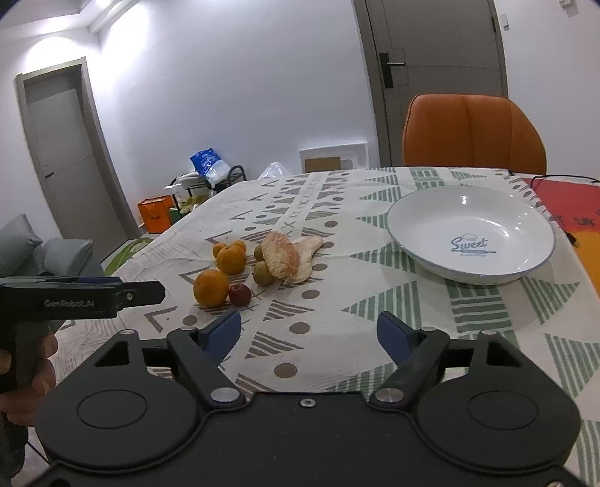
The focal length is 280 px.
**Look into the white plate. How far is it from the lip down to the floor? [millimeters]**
33

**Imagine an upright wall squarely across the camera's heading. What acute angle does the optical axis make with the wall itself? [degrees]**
60

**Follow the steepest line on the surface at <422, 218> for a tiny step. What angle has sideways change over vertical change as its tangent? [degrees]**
54

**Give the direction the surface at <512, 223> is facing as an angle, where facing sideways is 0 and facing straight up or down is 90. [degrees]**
53

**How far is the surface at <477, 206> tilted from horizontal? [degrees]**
42

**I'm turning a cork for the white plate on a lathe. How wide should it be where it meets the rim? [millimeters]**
193

